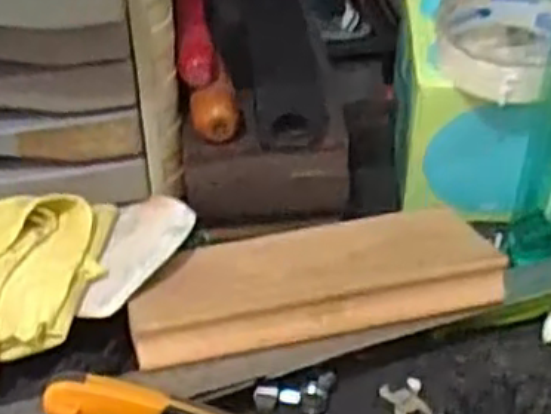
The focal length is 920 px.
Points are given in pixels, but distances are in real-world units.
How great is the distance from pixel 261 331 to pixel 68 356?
4.31 inches

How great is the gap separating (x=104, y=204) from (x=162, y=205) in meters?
0.04

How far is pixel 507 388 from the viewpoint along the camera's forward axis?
1.493 ft

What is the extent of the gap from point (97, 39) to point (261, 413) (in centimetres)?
22.3

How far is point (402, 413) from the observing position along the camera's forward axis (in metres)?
0.50

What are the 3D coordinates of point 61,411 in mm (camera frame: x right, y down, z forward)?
(-93, 89, 391)

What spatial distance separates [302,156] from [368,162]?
129 millimetres

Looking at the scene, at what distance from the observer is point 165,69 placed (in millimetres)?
533

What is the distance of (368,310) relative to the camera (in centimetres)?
49.2

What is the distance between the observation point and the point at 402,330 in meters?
0.50

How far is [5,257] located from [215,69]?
0.538ft

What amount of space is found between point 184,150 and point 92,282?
0.354 ft

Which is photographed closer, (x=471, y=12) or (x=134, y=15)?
(x=134, y=15)

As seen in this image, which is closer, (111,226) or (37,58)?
(37,58)

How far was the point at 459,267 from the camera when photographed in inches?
19.78

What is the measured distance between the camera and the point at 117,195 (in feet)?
1.86

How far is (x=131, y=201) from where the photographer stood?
571 mm

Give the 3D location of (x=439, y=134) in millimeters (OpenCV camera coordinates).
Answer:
(101, -45, 580)

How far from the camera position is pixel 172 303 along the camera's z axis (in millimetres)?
488

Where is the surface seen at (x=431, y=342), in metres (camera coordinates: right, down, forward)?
(0.089, 0.077, 0.533)

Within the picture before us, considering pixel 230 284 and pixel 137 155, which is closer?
pixel 230 284
